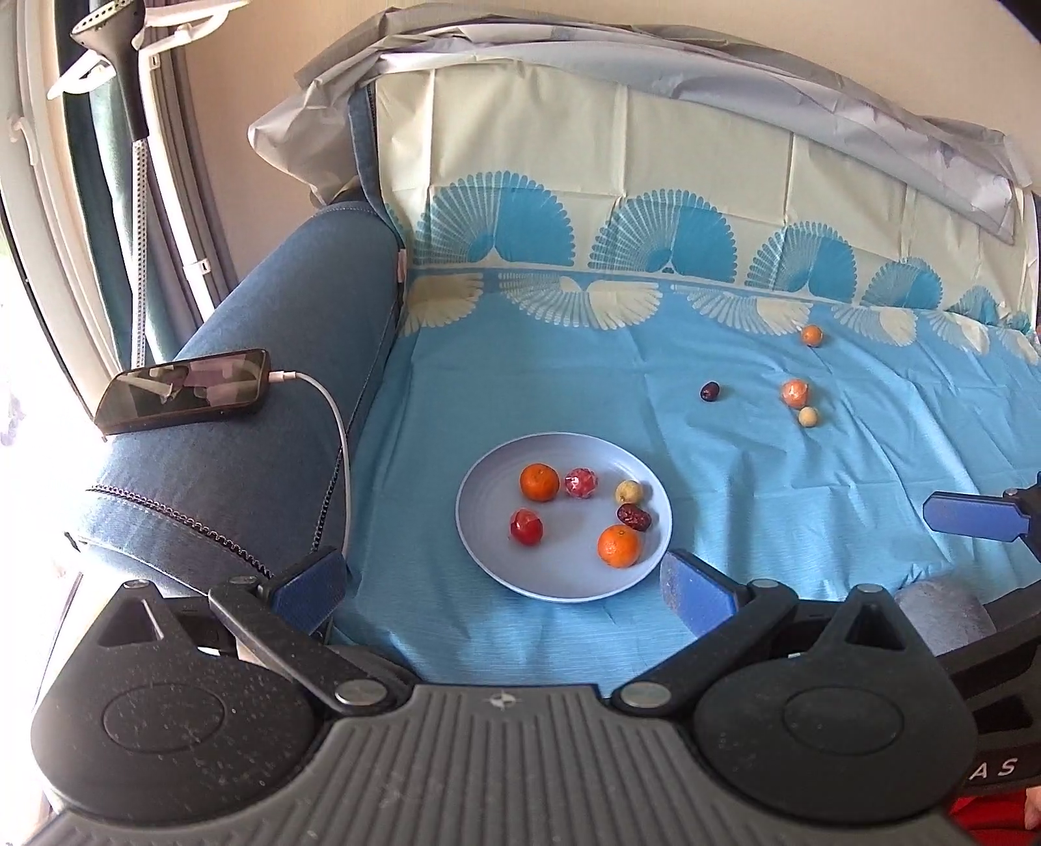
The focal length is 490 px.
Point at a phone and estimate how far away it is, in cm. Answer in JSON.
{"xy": [229, 383], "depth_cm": 34.7}
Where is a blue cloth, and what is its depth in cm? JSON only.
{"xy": [818, 509], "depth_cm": 44.0}
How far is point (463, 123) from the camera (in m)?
0.65
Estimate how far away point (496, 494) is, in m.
0.46
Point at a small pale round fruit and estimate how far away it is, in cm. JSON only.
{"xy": [630, 492], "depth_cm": 45.0}
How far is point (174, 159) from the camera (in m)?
0.69
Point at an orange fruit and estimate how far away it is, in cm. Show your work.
Pixel: (619, 541)
Edge pixels: (597, 545), (640, 545)
Size in the image = 640 − 597 = 43 px
Actual size ≈ 3.8 cm
Depth = focal length × actual size ÷ size in the image = 490 × 3.8 ÷ 43 = 43.3 cm
